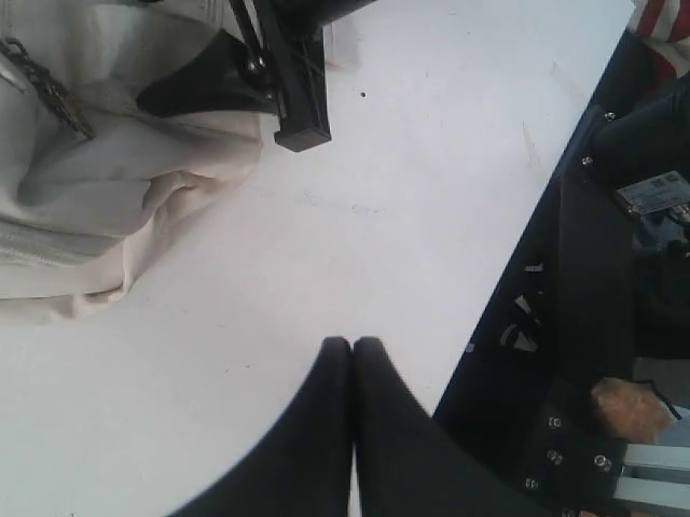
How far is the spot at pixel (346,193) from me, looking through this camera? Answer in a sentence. Its depth is about 40.2 cm.
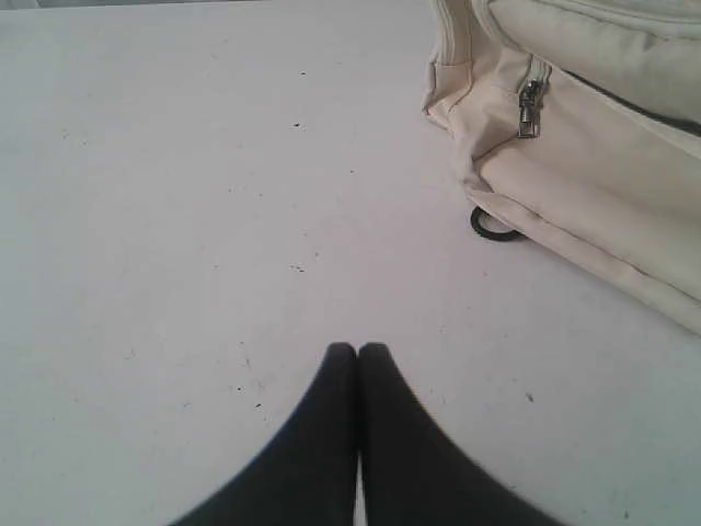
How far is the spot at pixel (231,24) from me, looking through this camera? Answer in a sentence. Its depth is about 58.7 cm.
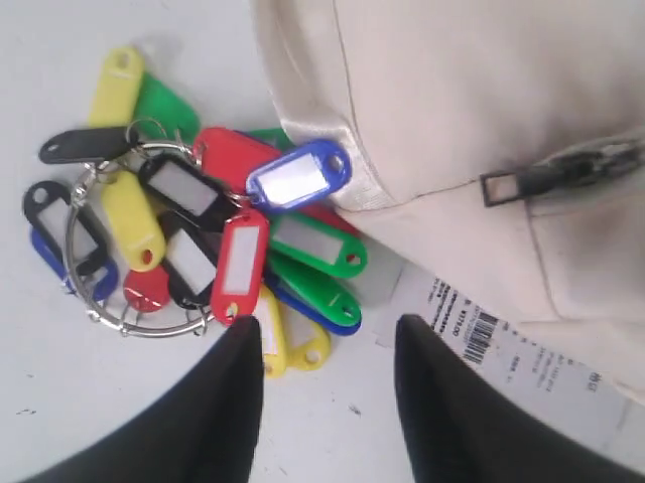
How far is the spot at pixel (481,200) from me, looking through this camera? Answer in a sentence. Its depth is about 16.2 cm.
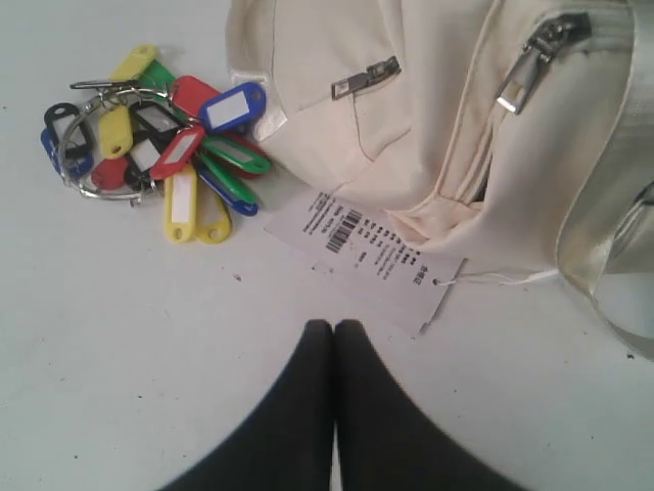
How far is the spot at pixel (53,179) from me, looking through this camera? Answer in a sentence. Its depth is about 30.3 cm.
